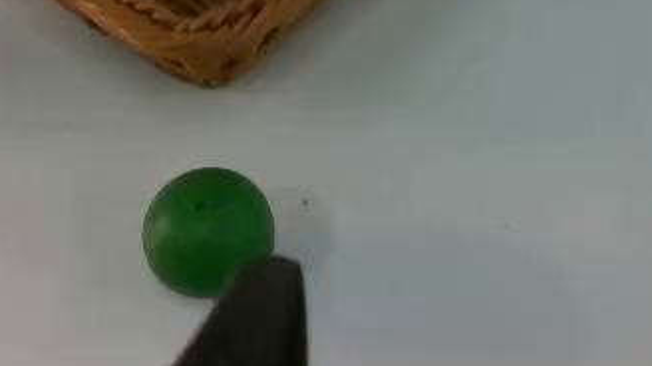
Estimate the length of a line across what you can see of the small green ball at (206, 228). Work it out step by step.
True size ≈ 4.3 cm
Endpoints: (151, 272), (258, 188)
Size in the image = √((258 − 151)² + (272 − 188)²) = 136 px
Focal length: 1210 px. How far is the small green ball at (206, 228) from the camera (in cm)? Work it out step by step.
Depth = focal length × true size ÷ size in the image = 1210 × 4.3 ÷ 136 = 38.3 cm
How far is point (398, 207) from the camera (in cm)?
43.8
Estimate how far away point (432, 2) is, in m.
0.496
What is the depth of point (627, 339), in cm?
40.9
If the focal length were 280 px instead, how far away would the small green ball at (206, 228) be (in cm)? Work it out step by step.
Depth = focal length × true size ÷ size in the image = 280 × 4.3 ÷ 136 = 8.9 cm
